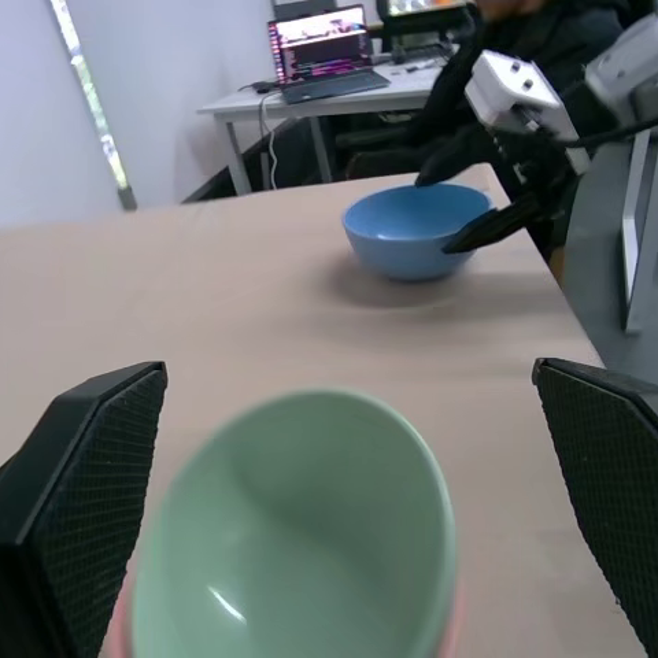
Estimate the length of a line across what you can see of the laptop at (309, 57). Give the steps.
Real span ~ 24.3 cm
Edges: (275, 64), (370, 46)
Apparent span = sqrt((370 - 275)**2 + (64 - 46)**2) = 97 px
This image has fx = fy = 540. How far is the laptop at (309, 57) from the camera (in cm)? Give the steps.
Depth = focal length * real span / apparent span = 540 * 24.3 / 97 = 135.3 cm
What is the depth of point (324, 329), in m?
0.42
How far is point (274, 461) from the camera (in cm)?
25.3
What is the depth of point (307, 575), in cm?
24.2
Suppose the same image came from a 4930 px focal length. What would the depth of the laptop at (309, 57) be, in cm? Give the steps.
Depth = focal length * real span / apparent span = 4930 * 24.3 / 97 = 1235.0 cm
